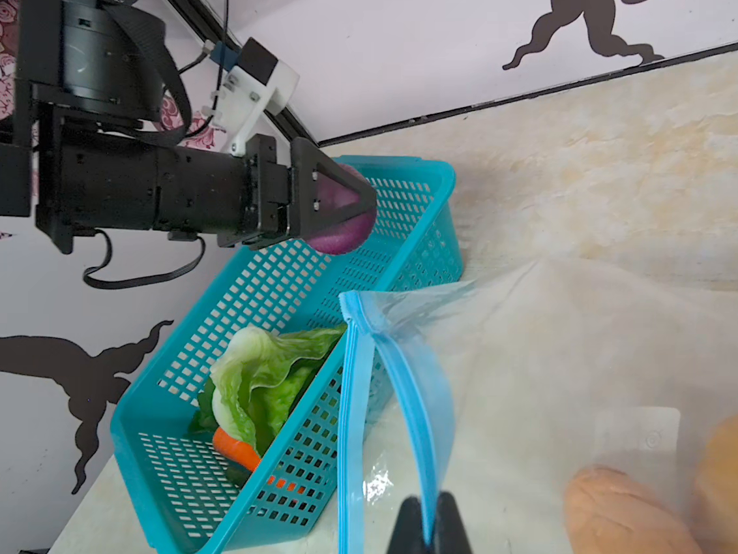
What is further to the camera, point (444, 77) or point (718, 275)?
point (444, 77)

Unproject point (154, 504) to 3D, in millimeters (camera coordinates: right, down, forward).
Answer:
(-158, 160, 361)

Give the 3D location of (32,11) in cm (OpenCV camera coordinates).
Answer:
(-17.3, -13.1, 25.3)

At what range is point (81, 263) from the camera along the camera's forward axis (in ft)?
2.282

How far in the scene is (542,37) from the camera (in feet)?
1.722

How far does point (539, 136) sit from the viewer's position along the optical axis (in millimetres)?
491

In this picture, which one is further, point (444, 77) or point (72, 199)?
point (444, 77)

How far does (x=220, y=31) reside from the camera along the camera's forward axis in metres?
0.785

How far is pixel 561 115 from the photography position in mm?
488

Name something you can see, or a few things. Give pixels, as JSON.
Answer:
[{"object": "clear zip-top bag", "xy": [665, 356]}]

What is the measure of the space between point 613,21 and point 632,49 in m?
0.038

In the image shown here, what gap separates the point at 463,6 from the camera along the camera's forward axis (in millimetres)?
549

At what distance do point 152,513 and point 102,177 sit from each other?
0.760ft

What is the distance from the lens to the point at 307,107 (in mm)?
846

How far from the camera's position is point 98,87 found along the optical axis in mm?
267

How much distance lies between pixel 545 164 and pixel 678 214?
158 millimetres

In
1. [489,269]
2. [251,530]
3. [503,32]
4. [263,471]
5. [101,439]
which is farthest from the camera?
[101,439]

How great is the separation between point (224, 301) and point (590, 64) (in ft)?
1.706
